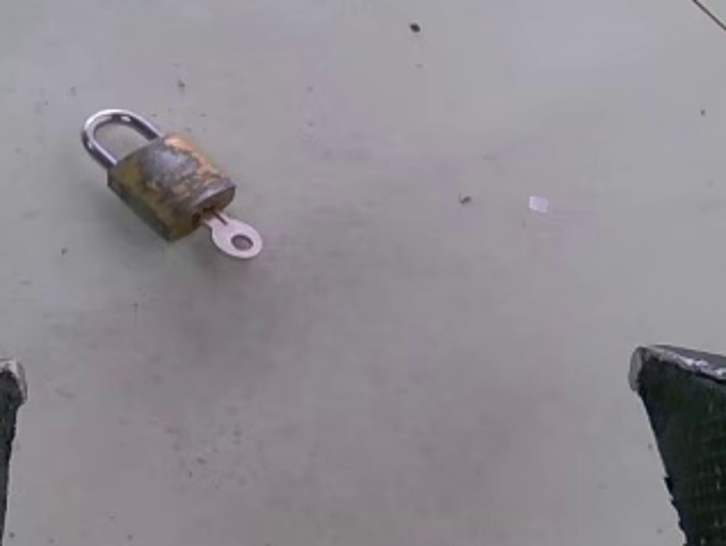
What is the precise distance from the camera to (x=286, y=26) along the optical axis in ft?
0.94

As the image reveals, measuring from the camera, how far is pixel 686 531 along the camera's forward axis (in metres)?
0.10

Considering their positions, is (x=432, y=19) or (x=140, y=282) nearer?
(x=140, y=282)

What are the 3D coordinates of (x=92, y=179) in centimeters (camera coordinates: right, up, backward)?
(-7.3, 2.5, -23.9)

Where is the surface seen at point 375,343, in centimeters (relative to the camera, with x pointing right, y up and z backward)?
(0.3, -1.8, -22.5)

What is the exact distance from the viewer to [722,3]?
1.067ft

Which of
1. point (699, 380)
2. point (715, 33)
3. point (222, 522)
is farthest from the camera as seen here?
point (715, 33)

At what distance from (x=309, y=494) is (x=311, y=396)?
0.083 ft

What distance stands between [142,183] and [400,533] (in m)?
0.11

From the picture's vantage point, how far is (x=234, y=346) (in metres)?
0.22

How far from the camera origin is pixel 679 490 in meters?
0.10

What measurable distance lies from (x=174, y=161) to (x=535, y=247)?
0.325ft

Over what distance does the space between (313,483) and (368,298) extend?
5.3 centimetres

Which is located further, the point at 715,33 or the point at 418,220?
the point at 715,33

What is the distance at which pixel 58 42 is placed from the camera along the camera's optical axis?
0.870 ft

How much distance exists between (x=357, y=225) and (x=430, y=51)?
0.244 feet

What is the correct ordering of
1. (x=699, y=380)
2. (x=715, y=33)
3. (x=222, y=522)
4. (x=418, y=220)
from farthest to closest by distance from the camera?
(x=715, y=33), (x=418, y=220), (x=222, y=522), (x=699, y=380)

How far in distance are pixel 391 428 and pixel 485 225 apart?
0.07 meters

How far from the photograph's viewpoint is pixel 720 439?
0.289 ft

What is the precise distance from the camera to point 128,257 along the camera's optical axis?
22.7 cm

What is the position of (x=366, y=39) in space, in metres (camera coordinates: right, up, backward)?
(0.000, 0.072, -0.288)

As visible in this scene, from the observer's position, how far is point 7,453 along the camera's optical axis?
9.4 centimetres

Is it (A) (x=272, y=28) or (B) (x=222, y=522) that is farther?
(A) (x=272, y=28)
